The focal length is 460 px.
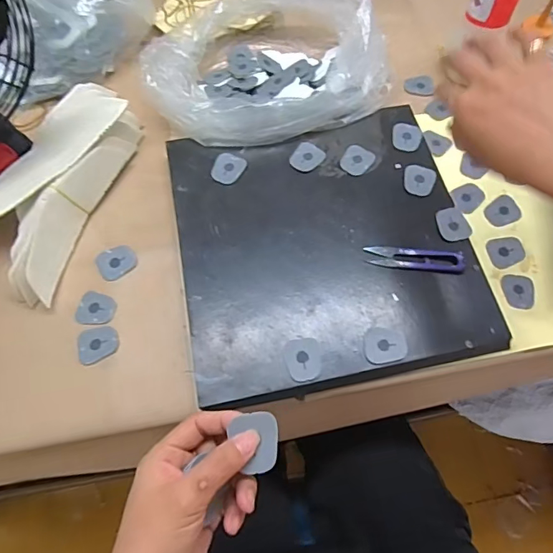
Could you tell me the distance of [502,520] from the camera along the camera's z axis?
1055 millimetres

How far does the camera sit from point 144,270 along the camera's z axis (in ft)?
1.63

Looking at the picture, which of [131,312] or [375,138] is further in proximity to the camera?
[375,138]

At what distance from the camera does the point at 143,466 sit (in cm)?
31.7

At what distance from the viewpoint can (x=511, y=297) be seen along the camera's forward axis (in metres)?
0.47

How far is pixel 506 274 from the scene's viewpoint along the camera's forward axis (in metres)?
0.48

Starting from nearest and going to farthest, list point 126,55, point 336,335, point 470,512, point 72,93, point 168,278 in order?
point 336,335
point 168,278
point 72,93
point 126,55
point 470,512

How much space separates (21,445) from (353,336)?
1.047 feet

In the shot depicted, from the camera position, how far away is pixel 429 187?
19.52 inches

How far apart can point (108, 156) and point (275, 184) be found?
0.19m

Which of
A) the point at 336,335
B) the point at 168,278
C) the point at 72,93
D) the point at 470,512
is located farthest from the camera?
the point at 470,512

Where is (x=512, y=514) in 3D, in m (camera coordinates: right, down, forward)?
(0.544, 0.547, 1.055)

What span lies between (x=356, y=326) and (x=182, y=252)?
0.19 meters

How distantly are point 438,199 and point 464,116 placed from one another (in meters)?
0.17

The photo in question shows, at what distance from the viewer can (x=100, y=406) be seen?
446 mm

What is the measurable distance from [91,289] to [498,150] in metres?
0.40

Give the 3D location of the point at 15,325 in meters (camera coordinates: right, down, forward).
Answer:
(-0.256, 0.047, 0.474)

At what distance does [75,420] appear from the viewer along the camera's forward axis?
0.44 meters

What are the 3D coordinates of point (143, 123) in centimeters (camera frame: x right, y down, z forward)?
(-16.4, -19.1, 57.3)

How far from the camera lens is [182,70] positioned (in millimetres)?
545

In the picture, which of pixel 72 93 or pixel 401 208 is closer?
pixel 401 208

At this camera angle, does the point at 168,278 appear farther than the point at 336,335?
Yes

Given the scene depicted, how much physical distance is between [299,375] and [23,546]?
3.356ft
